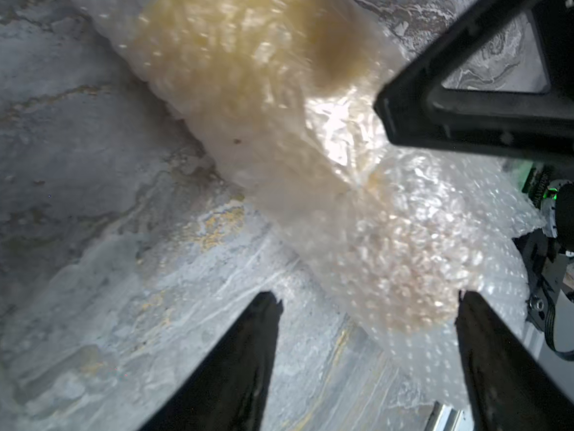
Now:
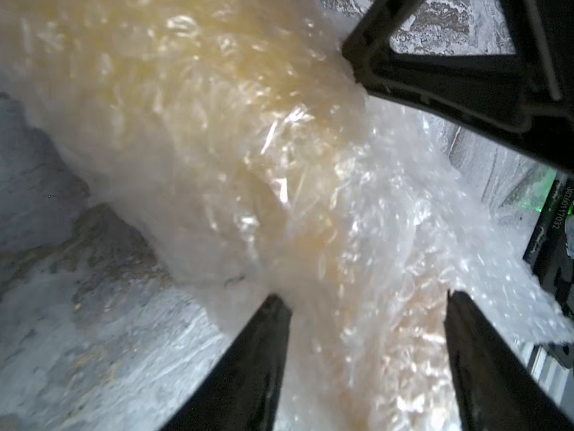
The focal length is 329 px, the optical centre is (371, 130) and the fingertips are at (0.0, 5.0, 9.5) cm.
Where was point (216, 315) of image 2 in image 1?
[248, 274]
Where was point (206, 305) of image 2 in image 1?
[240, 266]
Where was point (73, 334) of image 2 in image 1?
[136, 283]
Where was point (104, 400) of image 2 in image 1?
[162, 338]
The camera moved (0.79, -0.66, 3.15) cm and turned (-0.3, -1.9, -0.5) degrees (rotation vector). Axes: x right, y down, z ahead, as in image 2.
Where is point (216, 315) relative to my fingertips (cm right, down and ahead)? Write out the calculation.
Match in image 1: (248, 274)
Lens distortion: small
Without the rotation = (248, 274) rotated by (0.3, 1.9, 0.5) degrees = (259, 269)
Disparity in y = 269 - 315 = -46 px
Pixels from centre = 269 - 130 = 139 px
Depth = (focal length × move down - pixels from centre × move ahead) / disparity = (329 × (-0.66) - 139 × 3.15) / (-46) = (-217.14 - 437.85) / (-46) = -654.99 / (-46) = 14.2 cm
Right of the camera ≈ -6.7 cm
Down from the camera ≈ 7.5 cm
From the fingertips = (right, down, depth) - fingertips = (-6.7, 7.5, 14.2) - (0.0, 5.0, 9.5) = (-6.7, 2.5, 4.7) cm
Would closing now pinch that exact spot? no
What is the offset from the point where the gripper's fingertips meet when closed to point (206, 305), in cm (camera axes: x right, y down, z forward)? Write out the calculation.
Match in image 1: (240, 266)
Lens distortion: small
Without the rotation = (240, 266) rotated by (0.3, 1.9, 0.5) degrees = (252, 261)
Disparity in x = 252 - 206 = 46 px
Pixels from centre = 252 - 371 = -119 px
Depth = (focal length × move right - pixels from centre × move ahead) / disparity = (329 × 0.79 - (-119) × 3.15) / 46 = (259.91 - (-374.85)) / 46 = 634.76 / 46 = 13.8 cm
Right of the camera ≈ -6.9 cm
Down from the camera ≈ 6.9 cm
From the fingertips = (right, down, depth) - fingertips = (-6.9, 6.9, 13.8) - (0.0, 5.0, 9.5) = (-6.9, 1.9, 4.3) cm
Would closing now pinch that exact spot? no
